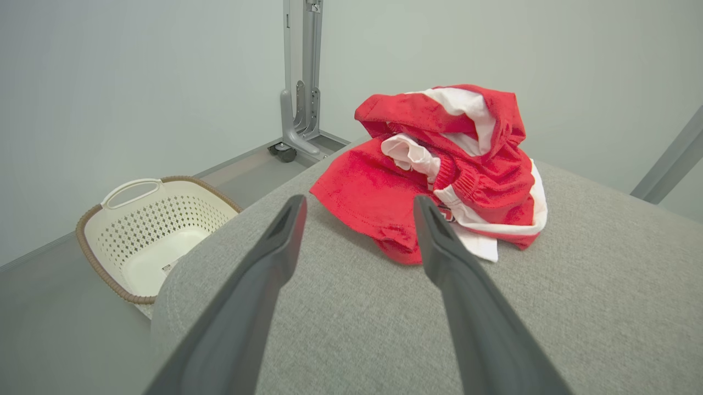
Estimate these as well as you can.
Q: Is the spot at (640, 89) set back farther from the camera than the spot at (480, 314)?
A: yes
Q: From the camera, how far is the spot at (315, 143) (mm)?
A: 1097 millimeters
Q: need distance the spot at (430, 243) to the spot at (85, 303)
In mm, please.
A: 774 millimeters
Q: Distance of the spot at (85, 303) from the lens (mm)?
A: 534 millimeters
Q: Which has the larger distance to the camera, the spot at (150, 214) or the spot at (430, 243)?
A: the spot at (150, 214)
